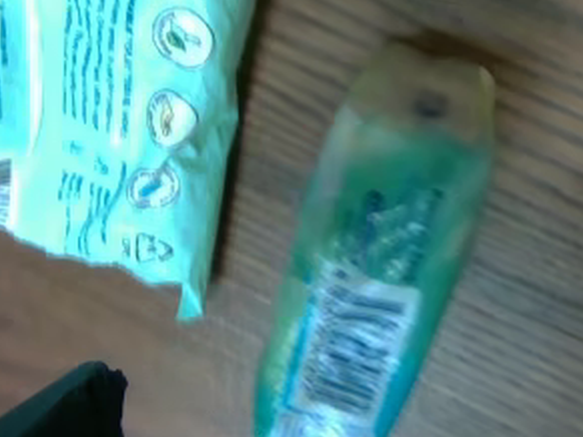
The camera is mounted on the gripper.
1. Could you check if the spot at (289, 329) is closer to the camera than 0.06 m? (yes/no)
No.
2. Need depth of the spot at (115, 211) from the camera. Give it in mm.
162 mm.
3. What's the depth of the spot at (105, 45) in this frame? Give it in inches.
5.5 in.
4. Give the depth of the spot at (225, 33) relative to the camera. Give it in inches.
5.3 in.
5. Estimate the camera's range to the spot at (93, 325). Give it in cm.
21.4 cm.
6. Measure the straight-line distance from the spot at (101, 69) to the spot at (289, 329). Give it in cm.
7.1 cm.
